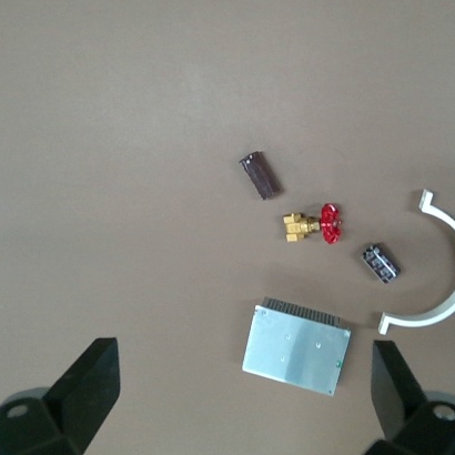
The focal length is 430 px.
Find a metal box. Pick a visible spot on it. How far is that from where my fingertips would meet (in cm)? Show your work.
Where the fingertips would meet: pixel (245, 363), depth ~ 16.4 cm
Metal box: pixel (296, 345), depth ~ 57.3 cm
Forward = object depth - fingertip depth = 57.3 - 16.4 = 40.9 cm
Right of the fingertips ~ 4.3 cm
Down from the fingertips ~ 13.1 cm
Distance = sqrt(forward**2 + right**2 + down**2) = sqrt(40.9**2 + 4.3**2 + 13.1**2) = 43.2 cm
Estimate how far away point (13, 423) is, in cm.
10.1
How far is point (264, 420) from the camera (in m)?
0.635
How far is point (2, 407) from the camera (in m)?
0.106
